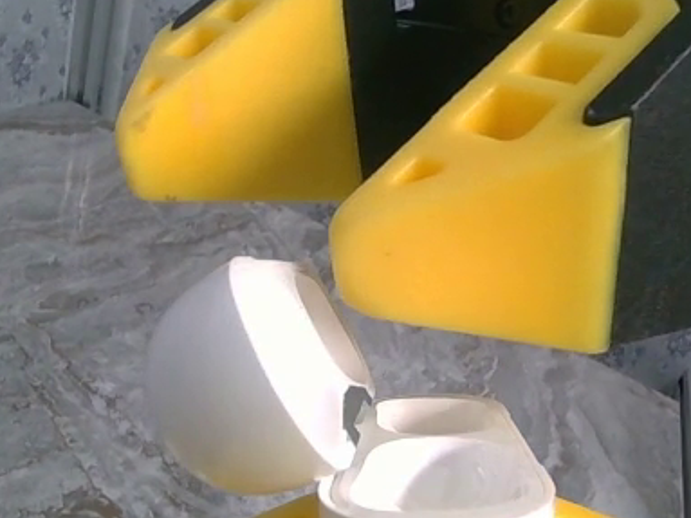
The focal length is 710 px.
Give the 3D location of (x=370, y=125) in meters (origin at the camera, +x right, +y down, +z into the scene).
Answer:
(0.006, -0.032, 0.171)

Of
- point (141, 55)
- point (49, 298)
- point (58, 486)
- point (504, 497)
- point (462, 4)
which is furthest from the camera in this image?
point (141, 55)

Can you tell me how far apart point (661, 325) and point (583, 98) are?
40 millimetres

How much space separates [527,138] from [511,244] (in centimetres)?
1.3

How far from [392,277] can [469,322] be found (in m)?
0.013

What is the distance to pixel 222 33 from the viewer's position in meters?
0.148

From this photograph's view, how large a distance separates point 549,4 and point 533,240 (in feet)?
0.245

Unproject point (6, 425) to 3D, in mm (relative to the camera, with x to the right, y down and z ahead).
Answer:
(-193, 95, 423)

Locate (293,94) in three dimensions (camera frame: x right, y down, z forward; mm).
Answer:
(-11, -35, 154)

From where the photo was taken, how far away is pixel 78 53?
2.657ft

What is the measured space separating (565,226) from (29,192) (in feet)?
2.017

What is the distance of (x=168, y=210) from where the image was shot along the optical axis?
669 mm

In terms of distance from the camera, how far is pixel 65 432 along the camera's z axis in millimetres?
431

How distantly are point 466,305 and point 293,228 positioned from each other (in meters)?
0.620

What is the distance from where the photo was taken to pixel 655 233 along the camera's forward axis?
9.4 centimetres

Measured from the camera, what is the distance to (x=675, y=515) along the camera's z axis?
1.701ft

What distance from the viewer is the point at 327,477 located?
0.067m

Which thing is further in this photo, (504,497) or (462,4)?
(462,4)

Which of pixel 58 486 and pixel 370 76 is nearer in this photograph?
pixel 370 76

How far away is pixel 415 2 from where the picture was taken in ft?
0.584

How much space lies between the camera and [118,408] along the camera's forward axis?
1.496 feet

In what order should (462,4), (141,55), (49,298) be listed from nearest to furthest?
(462,4)
(49,298)
(141,55)

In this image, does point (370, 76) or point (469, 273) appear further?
point (370, 76)
